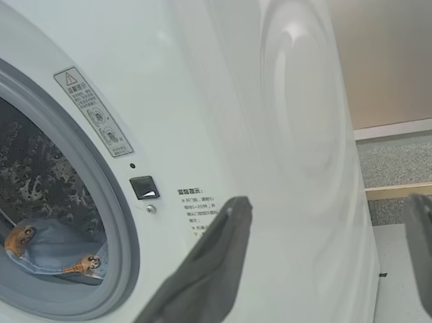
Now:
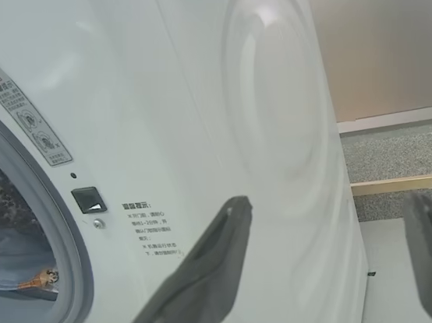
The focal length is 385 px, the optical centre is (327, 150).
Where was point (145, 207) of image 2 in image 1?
[197, 192]
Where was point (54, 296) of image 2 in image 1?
[96, 279]
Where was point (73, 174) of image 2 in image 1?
[132, 164]
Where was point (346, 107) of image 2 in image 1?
[363, 115]
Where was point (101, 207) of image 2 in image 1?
[155, 194]
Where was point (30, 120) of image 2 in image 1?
[98, 116]
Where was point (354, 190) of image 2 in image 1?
[368, 194]
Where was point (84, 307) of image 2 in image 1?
[128, 287]
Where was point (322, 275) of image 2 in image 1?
[339, 269]
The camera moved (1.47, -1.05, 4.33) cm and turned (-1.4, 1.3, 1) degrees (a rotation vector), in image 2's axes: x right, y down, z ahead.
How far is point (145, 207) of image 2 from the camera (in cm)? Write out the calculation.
In image 1: (197, 192)
Lens distortion: small
Corrected for the turn = (197, 192) rotated by (1.4, -1.3, -1) degrees = (188, 185)
Parallax in x = 188 − 145 = 43 px
Pixels from centre = 188 − 327 = -139 px
Depth = (focal length × move right − pixels from centre × move ahead) ÷ parallax = (385 × 1.47 − (-139) × 4.33) ÷ 43 = (565.95 − (-601.87)) ÷ 43 = 1167.82 ÷ 43 = 27.2 cm
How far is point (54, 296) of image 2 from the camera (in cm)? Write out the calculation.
In image 1: (96, 279)
Lens distortion: too large to triangulate
Depth by eye ≈ 45.4 cm
